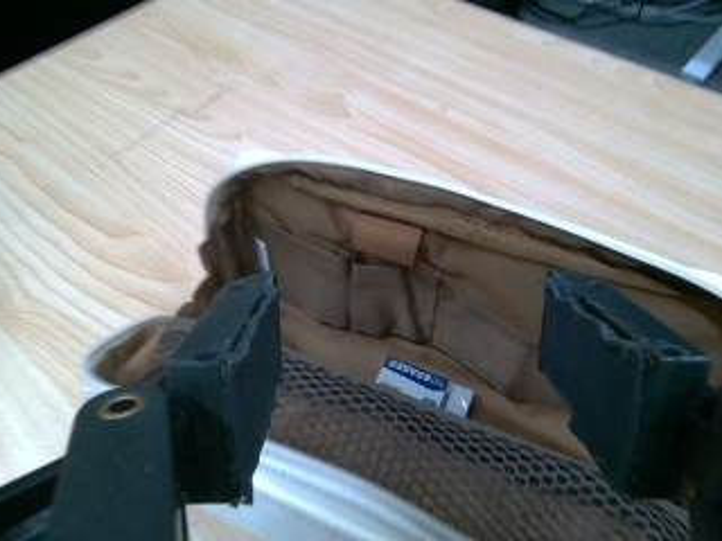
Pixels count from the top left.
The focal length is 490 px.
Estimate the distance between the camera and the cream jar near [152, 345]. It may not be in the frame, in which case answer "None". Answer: None
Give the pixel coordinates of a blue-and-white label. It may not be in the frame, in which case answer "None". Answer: [423, 382]
